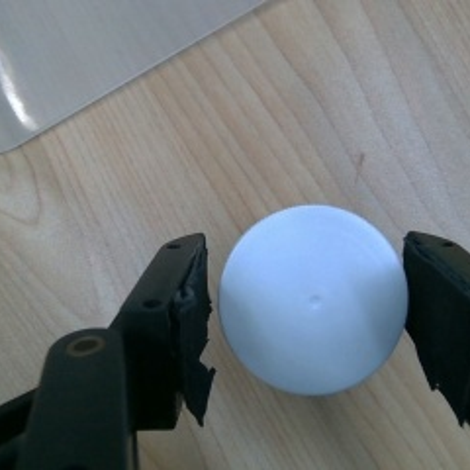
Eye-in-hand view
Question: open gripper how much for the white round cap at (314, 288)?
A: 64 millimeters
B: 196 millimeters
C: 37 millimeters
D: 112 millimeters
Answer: C

